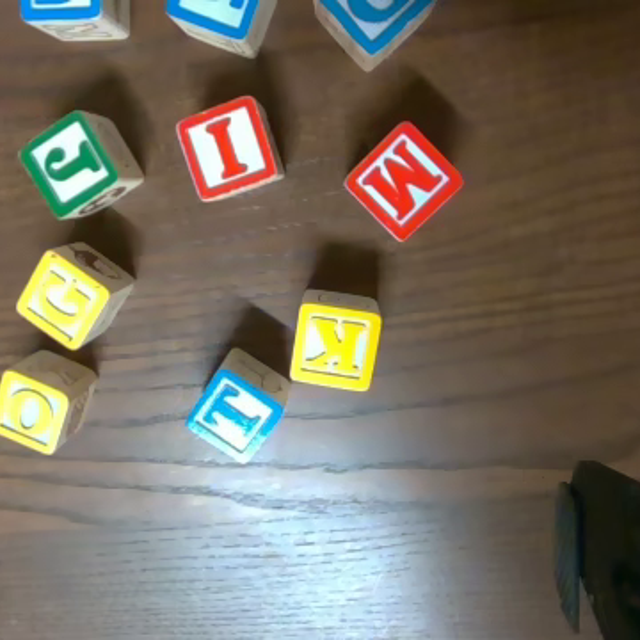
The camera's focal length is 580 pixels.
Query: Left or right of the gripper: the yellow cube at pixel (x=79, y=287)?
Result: left
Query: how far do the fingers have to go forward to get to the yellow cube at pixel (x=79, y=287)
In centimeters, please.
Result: 13.5 centimeters
